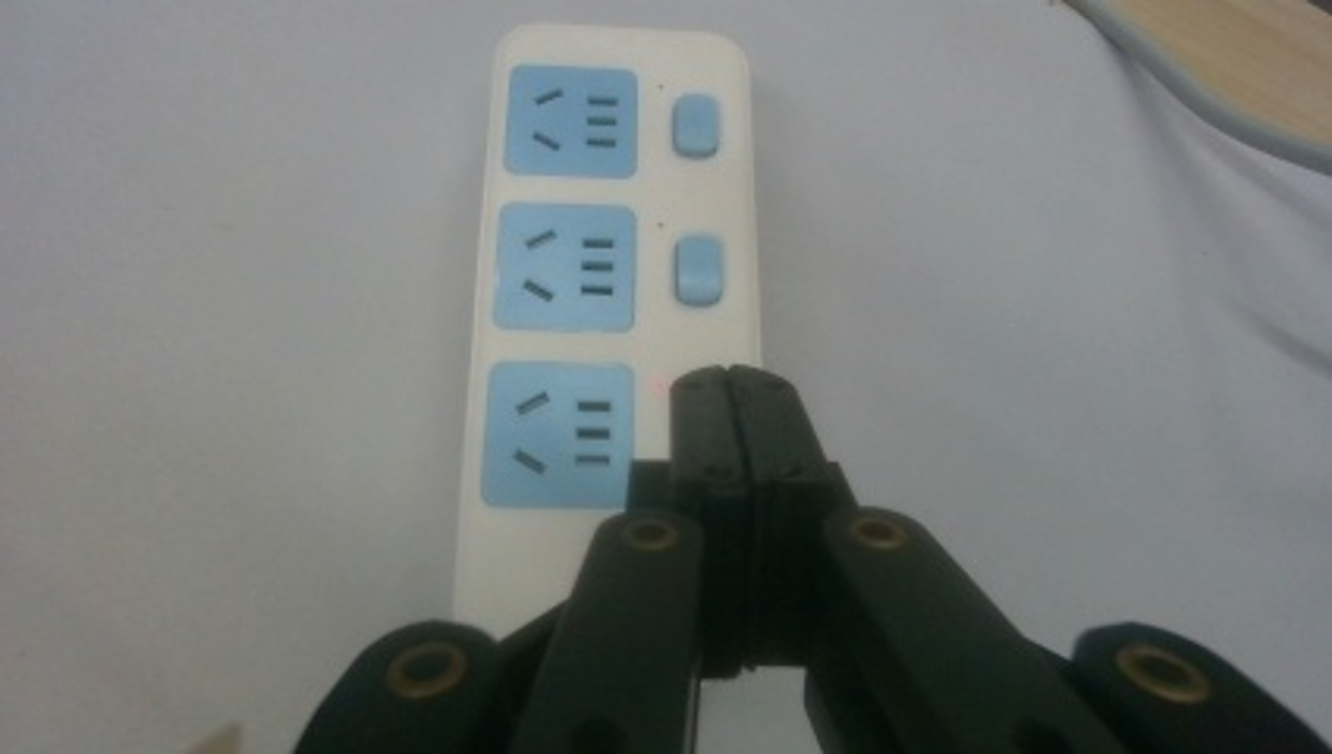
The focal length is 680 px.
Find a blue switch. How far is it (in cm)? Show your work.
Pixel: (702, 271)
Edge pixels: (700, 237), (700, 306)
Apparent size = 306 − 237 = 69 px
Real size ≈ 1.8 cm
Depth = focal length × real size ÷ apparent size = 680 × 1.8 ÷ 69 = 17.7 cm
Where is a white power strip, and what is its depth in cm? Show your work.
Pixel: (617, 265)
Edge pixels: (476, 323), (758, 345)
Apparent size = √((758 − 476)² + (345 − 323)²) = 283 px
Real size ≈ 6.8 cm
Depth = focal length × real size ÷ apparent size = 680 × 6.8 ÷ 283 = 16.3 cm
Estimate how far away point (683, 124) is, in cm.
18.1
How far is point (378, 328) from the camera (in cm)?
19.1
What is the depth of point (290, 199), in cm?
19.8
